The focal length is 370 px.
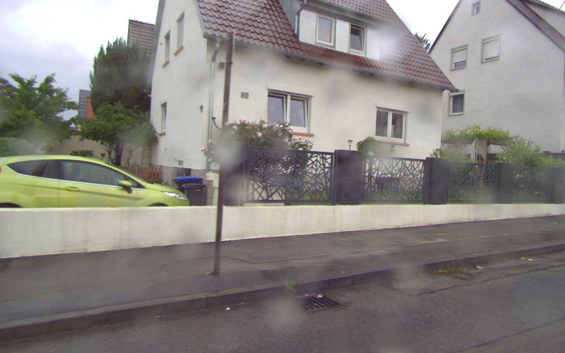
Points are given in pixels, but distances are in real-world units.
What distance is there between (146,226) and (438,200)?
687cm

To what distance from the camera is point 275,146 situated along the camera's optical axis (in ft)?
26.4

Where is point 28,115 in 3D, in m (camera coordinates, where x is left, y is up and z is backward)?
(10.09, 2.33, -14.34)

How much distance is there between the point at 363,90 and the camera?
1300cm

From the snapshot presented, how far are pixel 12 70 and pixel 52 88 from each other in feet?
5.12

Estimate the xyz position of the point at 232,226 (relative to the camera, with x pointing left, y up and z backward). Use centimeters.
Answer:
(88, -84, -645)

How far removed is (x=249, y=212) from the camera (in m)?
6.60

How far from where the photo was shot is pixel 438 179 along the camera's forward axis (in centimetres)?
900

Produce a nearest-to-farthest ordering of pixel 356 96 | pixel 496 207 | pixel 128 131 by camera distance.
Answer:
pixel 496 207, pixel 356 96, pixel 128 131

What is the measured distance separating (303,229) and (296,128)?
5259 mm

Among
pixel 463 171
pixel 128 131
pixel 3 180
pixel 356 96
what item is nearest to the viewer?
pixel 3 180

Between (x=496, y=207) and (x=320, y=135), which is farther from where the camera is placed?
(x=320, y=135)

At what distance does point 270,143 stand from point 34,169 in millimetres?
4476

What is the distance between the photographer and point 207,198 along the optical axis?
9510mm

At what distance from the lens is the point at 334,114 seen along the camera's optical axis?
12402 millimetres

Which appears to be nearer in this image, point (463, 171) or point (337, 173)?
point (337, 173)

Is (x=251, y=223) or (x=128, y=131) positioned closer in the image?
(x=251, y=223)

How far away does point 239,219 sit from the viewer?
6.52 metres

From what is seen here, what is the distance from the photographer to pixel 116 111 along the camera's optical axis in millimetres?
17876

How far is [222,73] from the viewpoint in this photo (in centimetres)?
457

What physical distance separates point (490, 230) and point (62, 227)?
8.37 m

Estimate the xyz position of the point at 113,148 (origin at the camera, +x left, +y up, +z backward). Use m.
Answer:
(8.94, 1.40, -19.13)

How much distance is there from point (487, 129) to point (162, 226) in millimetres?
16810
